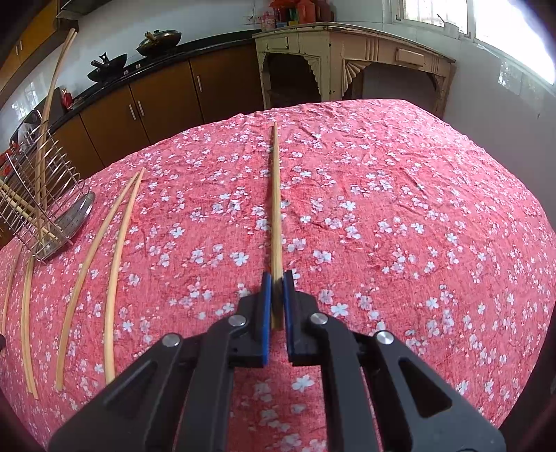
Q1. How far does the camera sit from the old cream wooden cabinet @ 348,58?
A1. 47.4 cm

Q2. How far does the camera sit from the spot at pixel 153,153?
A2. 26.3 cm

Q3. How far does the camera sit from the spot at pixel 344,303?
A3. 11.8 cm

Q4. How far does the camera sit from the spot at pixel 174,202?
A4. 18.8 cm

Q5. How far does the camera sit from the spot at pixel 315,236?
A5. 15.1 cm

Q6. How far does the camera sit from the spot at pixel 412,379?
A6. 4.7 cm

